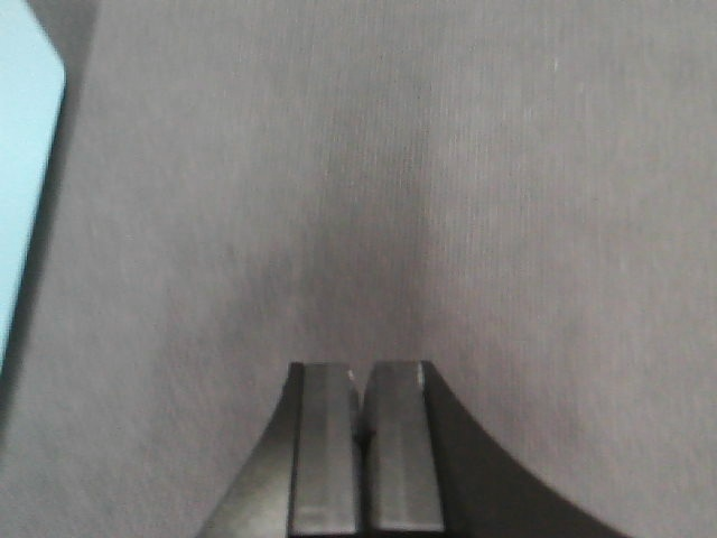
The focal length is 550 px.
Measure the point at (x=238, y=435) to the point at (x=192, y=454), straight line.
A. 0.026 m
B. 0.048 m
A.

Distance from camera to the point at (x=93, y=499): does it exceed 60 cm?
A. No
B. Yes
A.

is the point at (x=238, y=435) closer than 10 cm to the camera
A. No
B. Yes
A.

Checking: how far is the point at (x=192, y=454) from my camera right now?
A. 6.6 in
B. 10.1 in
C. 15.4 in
B.

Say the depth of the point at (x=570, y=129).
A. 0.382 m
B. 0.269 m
B.

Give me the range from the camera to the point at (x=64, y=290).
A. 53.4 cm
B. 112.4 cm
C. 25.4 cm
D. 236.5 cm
C.

